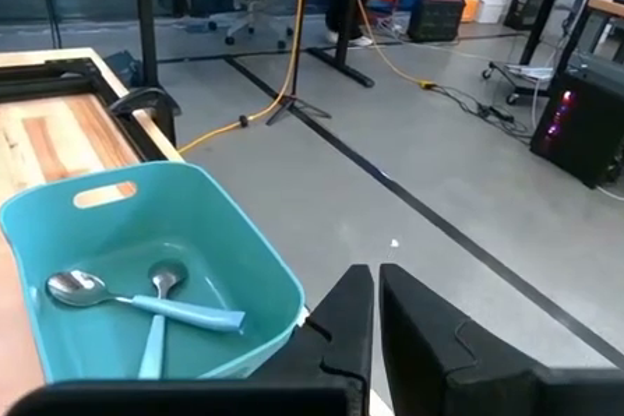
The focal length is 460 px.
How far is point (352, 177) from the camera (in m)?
2.185
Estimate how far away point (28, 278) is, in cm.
31.7
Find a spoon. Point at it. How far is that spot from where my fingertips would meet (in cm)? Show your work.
Where the fingertips would meet: at (378, 284), depth ≈ 10.9 cm
Spoon: at (76, 286), depth ≈ 34.0 cm
Forward = object depth - fingertip depth = 34.0 - 10.9 = 23.1 cm
Right of the fingertips ≈ -20.5 cm
Down from the fingertips ≈ 4.2 cm
Total distance = sqrt(forward^2 + right^2 + down^2) = sqrt(23.1^2 + (-20.5)^2 + 4.2^2) = 31.2 cm
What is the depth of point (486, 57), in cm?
423.1
